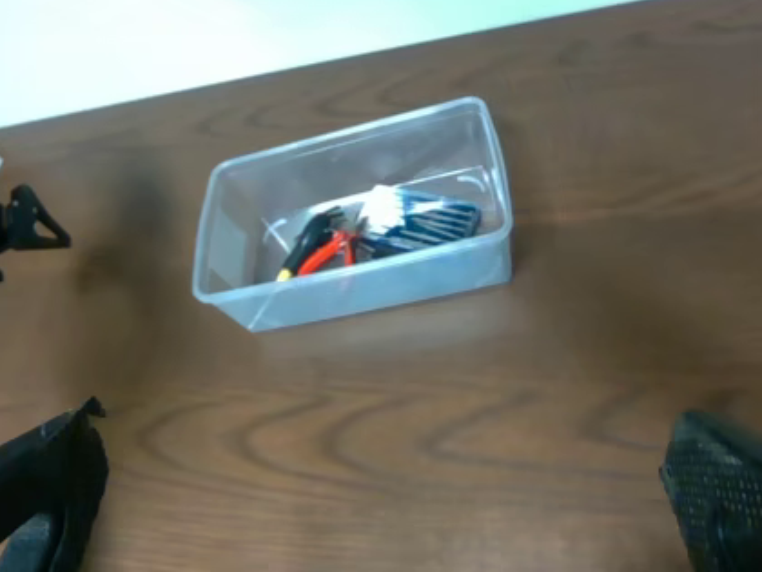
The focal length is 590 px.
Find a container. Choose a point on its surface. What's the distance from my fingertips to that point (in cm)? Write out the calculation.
Where the fingertips would meet: at (378, 459), depth ~ 9.5 cm
Container: at (427, 147), depth ~ 66.6 cm
Ahead = object depth - fingertip depth = 66.6 - 9.5 = 57.1 cm
Right of the fingertips ~ 5.4 cm
Down from the fingertips ~ -14.2 cm
Straight-line distance = sqrt(ahead**2 + right**2 + down**2) = sqrt(57.1**2 + 5.4**2 + (-14.2)**2) = 59.1 cm
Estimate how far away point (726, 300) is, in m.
0.51
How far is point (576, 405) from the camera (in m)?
0.50
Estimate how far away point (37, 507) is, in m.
0.08
